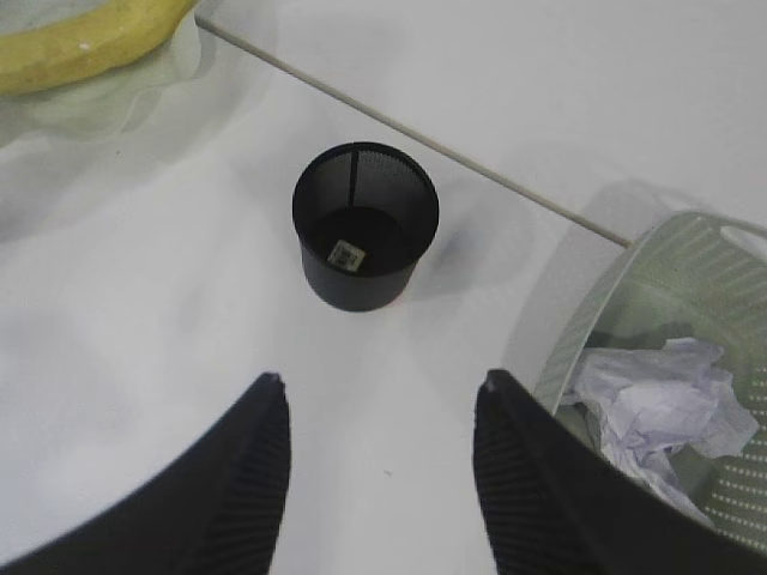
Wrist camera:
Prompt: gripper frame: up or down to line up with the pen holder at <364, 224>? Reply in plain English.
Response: In the gripper's own frame, pointing straight at the pen holder at <364, 224> requires the gripper to move down.

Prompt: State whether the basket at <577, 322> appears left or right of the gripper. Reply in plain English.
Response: The lateral correction needed for the basket at <577, 322> is to the right.

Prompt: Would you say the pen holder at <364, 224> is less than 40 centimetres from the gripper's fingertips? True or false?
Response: true

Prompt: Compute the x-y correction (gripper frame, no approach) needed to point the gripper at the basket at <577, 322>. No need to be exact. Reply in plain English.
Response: The in-plane displacement from the gripper axis to the basket at <577, 322> amounts to 13 centimetres right and 11 centimetres down.

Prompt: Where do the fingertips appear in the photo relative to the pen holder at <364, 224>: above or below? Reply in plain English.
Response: In the photo, the fingertips are below the pen holder at <364, 224>.

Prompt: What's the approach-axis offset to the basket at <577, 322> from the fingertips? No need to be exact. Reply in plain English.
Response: To be level with the basket at <577, 322>, the gripper must still advance 22 centimetres.

